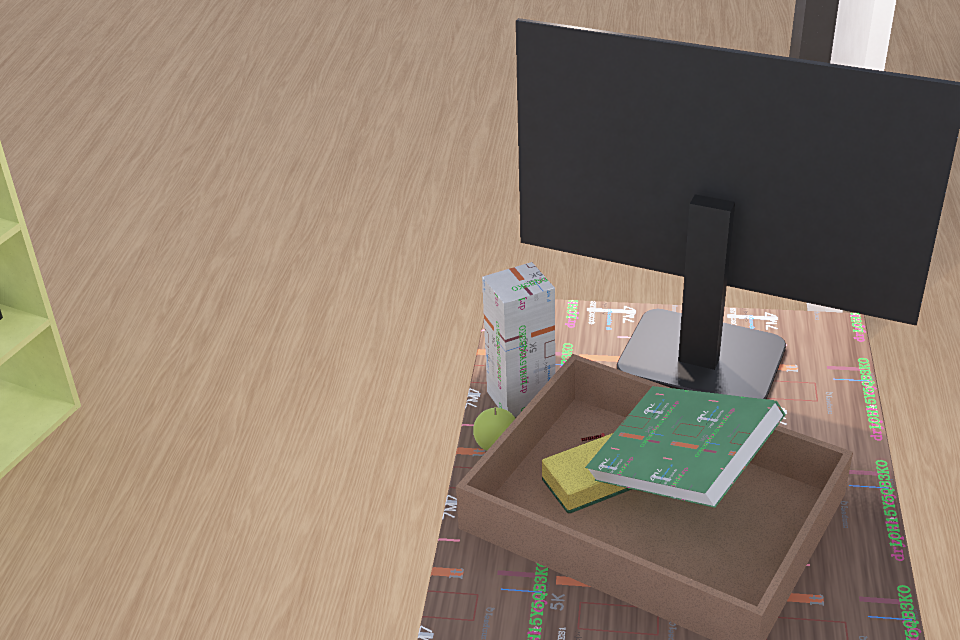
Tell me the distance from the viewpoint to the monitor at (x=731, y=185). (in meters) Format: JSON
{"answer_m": 1.66}

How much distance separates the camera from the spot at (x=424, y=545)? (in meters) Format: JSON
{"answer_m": 2.75}

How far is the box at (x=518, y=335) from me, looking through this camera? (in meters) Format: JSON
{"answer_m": 1.68}

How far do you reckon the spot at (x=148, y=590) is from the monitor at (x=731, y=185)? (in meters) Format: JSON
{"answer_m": 1.64}

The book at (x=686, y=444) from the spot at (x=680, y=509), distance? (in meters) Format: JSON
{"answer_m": 0.14}

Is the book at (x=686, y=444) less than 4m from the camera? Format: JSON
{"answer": true}

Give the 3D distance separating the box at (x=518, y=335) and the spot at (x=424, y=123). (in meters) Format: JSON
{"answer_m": 2.69}

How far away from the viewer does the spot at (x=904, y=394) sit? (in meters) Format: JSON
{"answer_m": 3.09}

